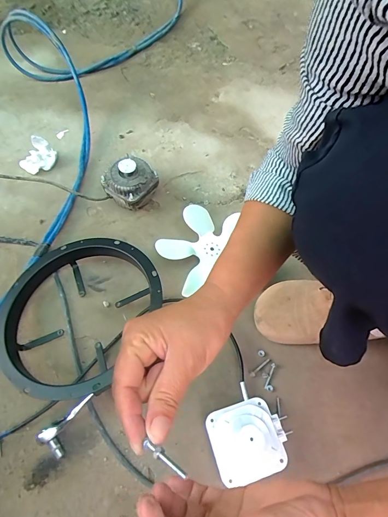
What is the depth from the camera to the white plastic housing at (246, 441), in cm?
40.6
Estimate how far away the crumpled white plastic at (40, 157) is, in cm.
63.4
